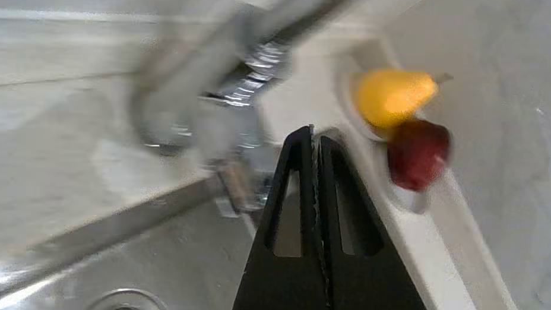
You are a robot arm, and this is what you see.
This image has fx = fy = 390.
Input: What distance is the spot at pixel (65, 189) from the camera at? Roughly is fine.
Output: That's 21 cm.
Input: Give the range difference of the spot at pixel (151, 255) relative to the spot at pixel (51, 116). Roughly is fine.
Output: Just about 25 cm.
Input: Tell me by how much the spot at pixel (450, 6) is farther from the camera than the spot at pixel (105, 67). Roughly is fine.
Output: 25 cm behind.
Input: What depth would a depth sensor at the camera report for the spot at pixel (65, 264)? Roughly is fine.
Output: Around 39 cm.
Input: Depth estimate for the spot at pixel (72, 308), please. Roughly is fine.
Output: Looks like 39 cm.
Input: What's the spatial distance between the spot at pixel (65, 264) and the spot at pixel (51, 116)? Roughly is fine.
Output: I'd say 23 cm.
